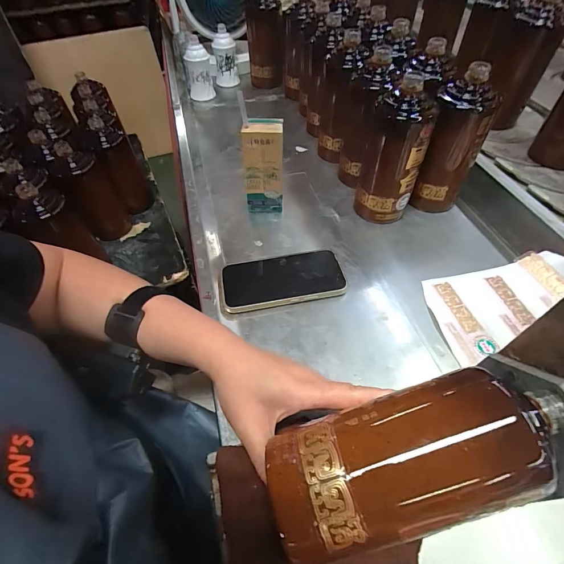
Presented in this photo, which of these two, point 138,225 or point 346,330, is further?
point 138,225

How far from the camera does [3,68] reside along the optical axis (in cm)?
112.4

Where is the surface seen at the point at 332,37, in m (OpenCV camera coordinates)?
(0.083, -0.404, 0.538)

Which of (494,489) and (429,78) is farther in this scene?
(429,78)

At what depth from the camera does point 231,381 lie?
26.4cm

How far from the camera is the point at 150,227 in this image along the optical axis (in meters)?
0.694

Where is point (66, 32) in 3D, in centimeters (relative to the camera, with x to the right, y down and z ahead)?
(-85.0, -98.4, 128.6)

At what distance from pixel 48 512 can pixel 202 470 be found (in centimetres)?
23.9

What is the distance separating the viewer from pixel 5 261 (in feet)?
0.874

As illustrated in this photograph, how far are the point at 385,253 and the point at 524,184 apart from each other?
0.851 ft

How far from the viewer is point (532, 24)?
50.4 cm

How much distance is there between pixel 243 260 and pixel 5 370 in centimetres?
28.3

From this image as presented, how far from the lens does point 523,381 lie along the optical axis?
0.764 ft

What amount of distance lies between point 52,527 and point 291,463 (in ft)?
0.435

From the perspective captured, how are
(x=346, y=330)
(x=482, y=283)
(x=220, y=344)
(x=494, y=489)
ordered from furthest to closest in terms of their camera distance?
(x=482, y=283)
(x=346, y=330)
(x=220, y=344)
(x=494, y=489)

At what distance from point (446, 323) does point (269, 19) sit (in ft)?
2.459

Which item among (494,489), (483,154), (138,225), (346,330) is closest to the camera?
(494,489)

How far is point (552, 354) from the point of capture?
0.224 m

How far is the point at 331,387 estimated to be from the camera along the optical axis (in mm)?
257

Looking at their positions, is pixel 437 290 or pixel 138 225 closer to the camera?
pixel 437 290

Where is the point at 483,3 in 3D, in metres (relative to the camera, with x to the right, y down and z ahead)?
(0.354, -0.490, 0.573)

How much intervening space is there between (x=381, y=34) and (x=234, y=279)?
49.4cm

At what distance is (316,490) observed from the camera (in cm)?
19.2
